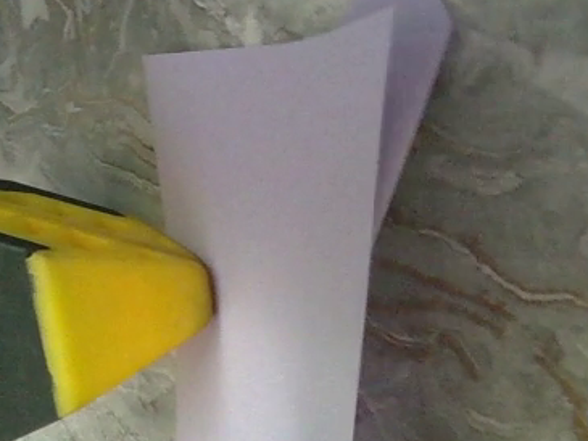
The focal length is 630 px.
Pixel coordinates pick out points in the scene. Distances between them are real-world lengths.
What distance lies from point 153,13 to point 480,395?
102 mm

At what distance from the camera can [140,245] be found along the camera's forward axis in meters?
0.14

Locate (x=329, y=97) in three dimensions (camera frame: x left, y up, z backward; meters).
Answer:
(-0.005, 0.019, -0.102)

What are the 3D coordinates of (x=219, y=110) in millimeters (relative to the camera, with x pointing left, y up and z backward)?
(15, 22, -125)

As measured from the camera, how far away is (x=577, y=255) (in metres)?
0.08

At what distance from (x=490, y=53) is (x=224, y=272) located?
7.0 cm

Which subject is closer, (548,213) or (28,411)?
(548,213)

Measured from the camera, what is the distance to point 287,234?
0.372 ft

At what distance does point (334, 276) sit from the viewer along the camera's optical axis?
0.10 m

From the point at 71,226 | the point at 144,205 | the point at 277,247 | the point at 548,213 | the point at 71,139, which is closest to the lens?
the point at 548,213

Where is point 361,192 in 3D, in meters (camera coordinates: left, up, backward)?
(-0.010, 0.004, -0.098)

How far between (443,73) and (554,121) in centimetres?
1.7

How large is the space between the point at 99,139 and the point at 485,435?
12.5cm

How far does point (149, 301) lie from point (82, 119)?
7.3 centimetres

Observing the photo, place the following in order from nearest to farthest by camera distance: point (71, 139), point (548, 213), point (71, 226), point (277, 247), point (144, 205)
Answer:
point (548, 213), point (277, 247), point (71, 226), point (144, 205), point (71, 139)

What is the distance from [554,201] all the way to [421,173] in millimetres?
20

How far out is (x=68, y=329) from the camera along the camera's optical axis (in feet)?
0.39

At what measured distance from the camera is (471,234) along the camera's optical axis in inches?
3.60

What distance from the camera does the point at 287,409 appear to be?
0.384 ft

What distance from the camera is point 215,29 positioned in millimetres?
124

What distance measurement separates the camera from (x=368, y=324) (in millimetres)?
109

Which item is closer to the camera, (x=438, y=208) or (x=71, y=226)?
(x=438, y=208)

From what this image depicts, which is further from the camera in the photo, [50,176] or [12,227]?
[50,176]
